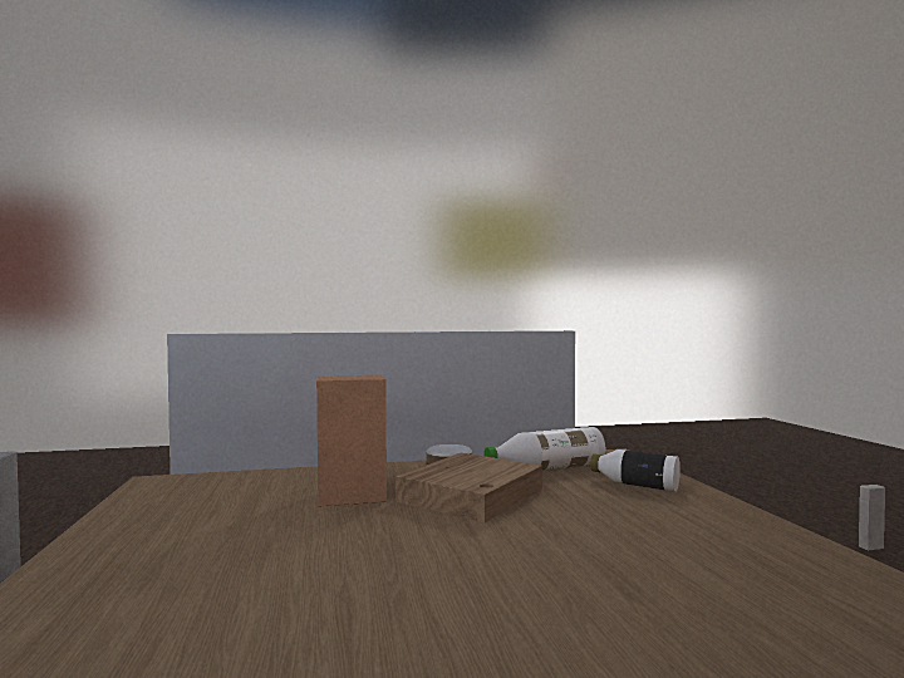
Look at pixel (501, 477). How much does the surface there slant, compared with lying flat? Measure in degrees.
1°
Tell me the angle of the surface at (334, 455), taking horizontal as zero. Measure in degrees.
90°
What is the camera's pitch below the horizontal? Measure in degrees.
2°
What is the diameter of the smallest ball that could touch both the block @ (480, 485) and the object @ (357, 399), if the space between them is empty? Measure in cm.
1.3 centimeters
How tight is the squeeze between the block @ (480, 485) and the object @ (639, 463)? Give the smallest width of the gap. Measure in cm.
10.1 centimeters
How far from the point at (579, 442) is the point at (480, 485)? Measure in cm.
28.8 centimeters
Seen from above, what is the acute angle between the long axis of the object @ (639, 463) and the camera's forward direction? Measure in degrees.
58°
